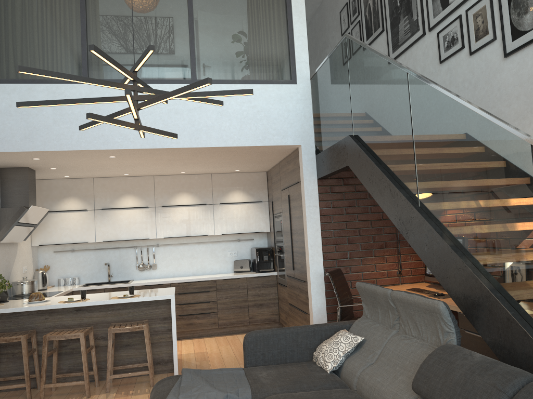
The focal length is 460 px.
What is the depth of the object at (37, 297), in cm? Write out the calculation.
Endpoints: (28, 298), (45, 296)
Actual span ≈ 17.8 cm
Apparent span = √((45 - 28)² + (298 - 296)²) = 17 px
Distance from the camera = focal length × actual span / apparent span = 460 × 17.8 / 17 = 481.6 cm
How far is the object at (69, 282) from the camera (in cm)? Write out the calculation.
Endpoints: (57, 282), (79, 281)
Actual span ≈ 31.3 cm
Apparent span = √((79 - 57)² + (282 - 281)²) = 22 px
Distance from the camera = focal length × actual span / apparent span = 460 × 31.3 / 22 = 654.5 cm
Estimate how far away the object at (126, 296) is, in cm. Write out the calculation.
Endpoints: (116, 297), (134, 295)
Actual span ≈ 18.6 cm
Apparent span = √((134 - 116)² + (297 - 295)²) = 18 px
Distance from the camera = focal length × actual span / apparent span = 460 × 18.6 / 18 = 475.3 cm
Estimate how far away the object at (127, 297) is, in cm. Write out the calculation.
Endpoints: (111, 297), (140, 296)
Actual span ≈ 30.7 cm
Apparent span = √((140 - 111)² + (297 - 296)²) = 29 px
Distance from the camera = focal length × actual span / apparent span = 460 × 30.7 / 29 = 487.0 cm
